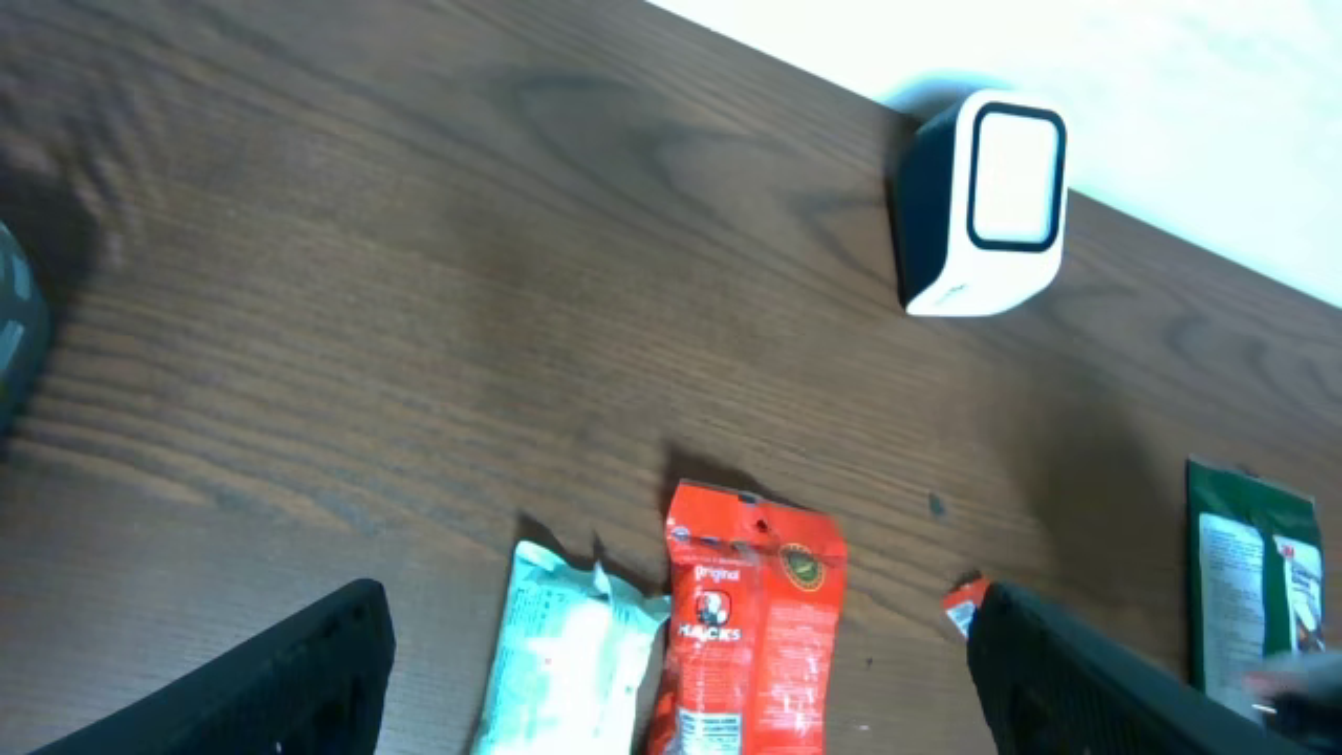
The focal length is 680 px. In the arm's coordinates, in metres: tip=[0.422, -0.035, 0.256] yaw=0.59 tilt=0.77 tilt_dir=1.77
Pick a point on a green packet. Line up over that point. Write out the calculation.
Green packet: at (579, 617)
Where the gripper would land: (484, 566)
Gap right in the picture ≈ 0.042 m
Gap up in the picture ≈ -0.022 m
Picture right, in the arm's axes = (cos(yaw), sin(yaw)) = (cos(0.59), sin(0.59)) = (0.831, 0.556)
Picture up, in the arm's axes = (-sin(yaw), cos(yaw)) = (-0.556, 0.831)
Move = gap right * picture right + gap up * picture up = 0.042 * (0.831, 0.556) + (-0.022) * (-0.556, 0.831) = (0.047, 0.005) m
Target = tip + move = (0.422, -0.035) + (0.047, 0.005) = (0.469, -0.030) m
Distance to move = sqrt(0.047^2 + 0.005^2) = 0.047 m
Lined up to begin with (within 0.02 m)? 0.047 >= 0.02, so no
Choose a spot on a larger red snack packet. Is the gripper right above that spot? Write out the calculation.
Larger red snack packet: at (758, 548)
Where the gripper would land: (484, 566)
Gap right in the picture ≈ 0.134 m
Gap up in the picture ≈ 0.010 m
Picture right, in the arm's axes = (cos(yaw), sin(yaw)) = (cos(0.59), sin(0.59)) = (0.831, 0.556)
Picture up, in the arm's axes = (-sin(yaw), cos(yaw)) = (-0.556, 0.831)
Move = gap right * picture right + gap up * picture up = 0.134 * (0.831, 0.556) + 0.010 * (-0.556, 0.831) = (0.106, 0.083) m
Target = tip + move = (0.422, -0.035) + (0.106, 0.083) = (0.528, 0.048) m
Distance to move = sqrt(0.106^2 + 0.083^2) = 0.135 m
Lined up (within 0.02 m)? 0.135 >= 0.02, so no
